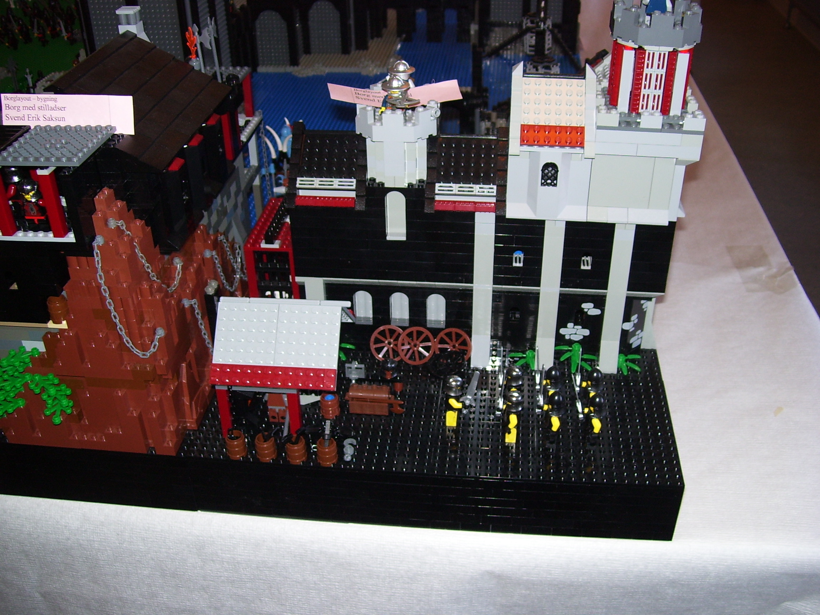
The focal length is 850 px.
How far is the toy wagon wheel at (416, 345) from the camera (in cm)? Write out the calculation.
Edge pixels: (416, 326), (416, 365)
True size: about 3.4 cm
Size in the image = 365 - 326 = 39 px
Depth = focal length * true size / size in the image = 850 * 3.4 / 39 = 74.1 cm
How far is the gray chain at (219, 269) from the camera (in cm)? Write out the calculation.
Edge pixels: (205, 249), (234, 290)
True size: about 4.4 cm
Size in the image = sqrt((234 - 205)^2 + (290 - 249)^2) = 50 px
Depth = focal length * true size / size in the image = 850 * 4.4 / 50 = 74.8 cm
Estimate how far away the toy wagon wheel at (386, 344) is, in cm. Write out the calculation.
Edge pixels: (386, 325), (386, 359)
True size: about 3.0 cm
Size in the image = 359 - 325 = 34 px
Depth = focal length * true size / size in the image = 850 * 3.0 / 34 = 75.0 cm
